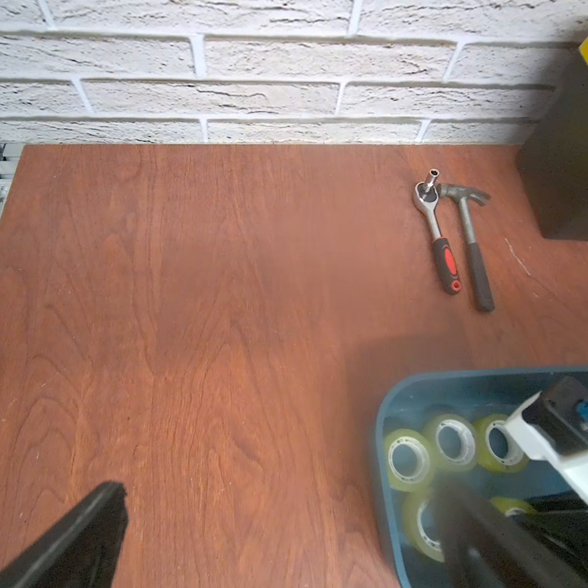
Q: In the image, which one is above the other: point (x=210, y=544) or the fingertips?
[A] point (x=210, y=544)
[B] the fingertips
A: B
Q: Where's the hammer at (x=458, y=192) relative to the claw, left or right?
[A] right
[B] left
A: A
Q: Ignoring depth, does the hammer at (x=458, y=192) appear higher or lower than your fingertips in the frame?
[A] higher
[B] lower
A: A
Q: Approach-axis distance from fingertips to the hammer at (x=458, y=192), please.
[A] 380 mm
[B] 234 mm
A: A
